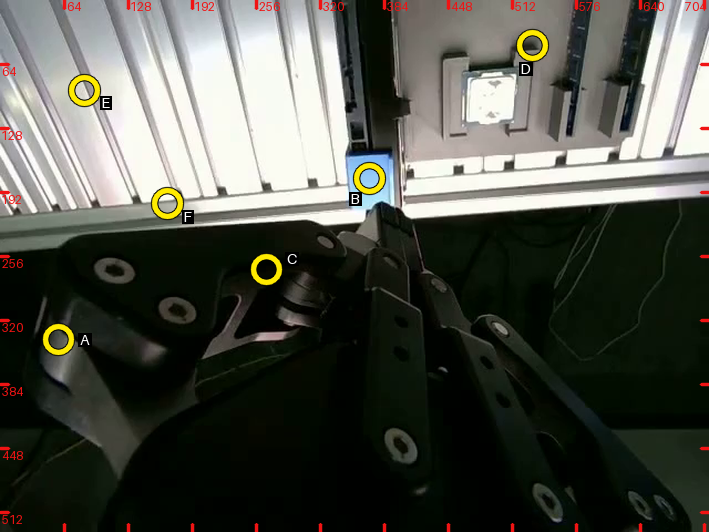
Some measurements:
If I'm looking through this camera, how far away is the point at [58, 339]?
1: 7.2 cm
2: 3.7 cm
1
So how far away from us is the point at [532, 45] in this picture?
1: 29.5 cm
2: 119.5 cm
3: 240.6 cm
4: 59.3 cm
1
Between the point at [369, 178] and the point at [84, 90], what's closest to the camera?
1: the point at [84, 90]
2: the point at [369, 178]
2
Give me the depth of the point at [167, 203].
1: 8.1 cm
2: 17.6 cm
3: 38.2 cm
3
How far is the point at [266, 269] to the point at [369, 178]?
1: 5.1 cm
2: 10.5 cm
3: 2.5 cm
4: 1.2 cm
2
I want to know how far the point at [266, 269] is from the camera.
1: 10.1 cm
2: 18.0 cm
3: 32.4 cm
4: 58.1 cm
1
